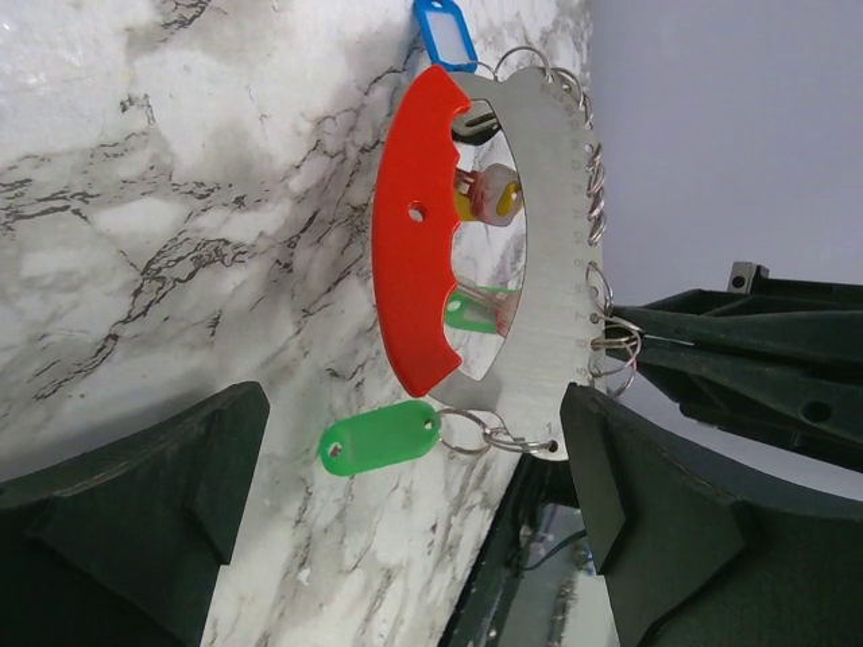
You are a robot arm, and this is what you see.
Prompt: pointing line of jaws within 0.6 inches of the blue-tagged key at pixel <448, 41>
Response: no

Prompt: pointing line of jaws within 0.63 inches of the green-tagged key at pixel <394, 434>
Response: no

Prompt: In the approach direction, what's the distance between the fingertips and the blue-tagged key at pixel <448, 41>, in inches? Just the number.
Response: 6.7

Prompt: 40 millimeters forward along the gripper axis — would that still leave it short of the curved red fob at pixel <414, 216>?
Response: yes

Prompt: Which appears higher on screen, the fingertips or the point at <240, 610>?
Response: the fingertips

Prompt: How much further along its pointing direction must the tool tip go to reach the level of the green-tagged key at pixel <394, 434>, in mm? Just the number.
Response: 9

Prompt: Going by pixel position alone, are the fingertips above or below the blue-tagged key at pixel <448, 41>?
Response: below

